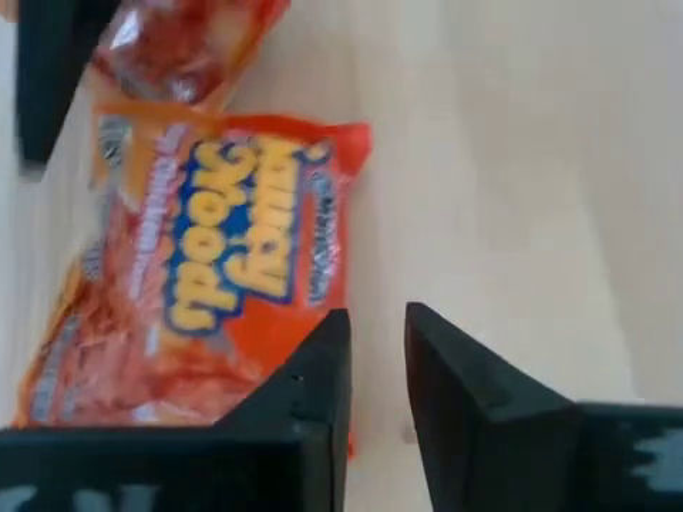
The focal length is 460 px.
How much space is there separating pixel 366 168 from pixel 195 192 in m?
0.07

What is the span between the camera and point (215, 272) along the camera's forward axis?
0.17 metres

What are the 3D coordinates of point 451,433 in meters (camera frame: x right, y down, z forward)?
(0.018, 0.029, 0.076)

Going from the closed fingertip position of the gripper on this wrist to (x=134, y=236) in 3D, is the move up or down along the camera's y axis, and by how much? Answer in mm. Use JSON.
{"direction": "up", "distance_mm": 26}

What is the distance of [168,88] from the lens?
0.618 feet

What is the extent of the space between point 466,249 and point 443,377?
117 millimetres

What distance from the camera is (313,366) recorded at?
7.4 centimetres

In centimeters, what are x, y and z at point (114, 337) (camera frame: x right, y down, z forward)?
(-8.3, 3.0, 16.4)

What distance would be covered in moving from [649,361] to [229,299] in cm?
15.7

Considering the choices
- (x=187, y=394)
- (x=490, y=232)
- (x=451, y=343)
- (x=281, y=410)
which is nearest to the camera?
(x=281, y=410)

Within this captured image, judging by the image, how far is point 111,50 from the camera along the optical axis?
18.3 cm

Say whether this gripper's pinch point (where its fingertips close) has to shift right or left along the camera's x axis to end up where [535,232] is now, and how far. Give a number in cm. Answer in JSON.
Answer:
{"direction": "right", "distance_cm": 7.2}

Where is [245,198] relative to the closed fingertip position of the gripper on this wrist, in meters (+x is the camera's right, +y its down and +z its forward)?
(-0.044, -0.041, 0.068)

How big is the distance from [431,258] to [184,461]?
0.529 feet

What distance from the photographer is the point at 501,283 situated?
0.18 meters

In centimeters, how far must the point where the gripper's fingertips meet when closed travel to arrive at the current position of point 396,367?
7.1

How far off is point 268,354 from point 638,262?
149 mm

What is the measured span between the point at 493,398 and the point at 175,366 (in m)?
0.12

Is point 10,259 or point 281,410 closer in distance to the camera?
point 281,410

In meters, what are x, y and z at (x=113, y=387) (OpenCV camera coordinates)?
(-0.082, 0.047, 0.161)

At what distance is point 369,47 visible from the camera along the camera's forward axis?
218 millimetres

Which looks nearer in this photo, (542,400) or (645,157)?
(542,400)

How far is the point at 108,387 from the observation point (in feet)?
0.53

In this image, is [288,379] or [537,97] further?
[537,97]

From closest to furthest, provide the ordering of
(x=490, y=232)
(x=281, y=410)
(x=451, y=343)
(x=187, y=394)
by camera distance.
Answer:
(x=281, y=410)
(x=451, y=343)
(x=187, y=394)
(x=490, y=232)

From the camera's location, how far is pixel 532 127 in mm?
204

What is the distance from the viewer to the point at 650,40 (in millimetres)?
216
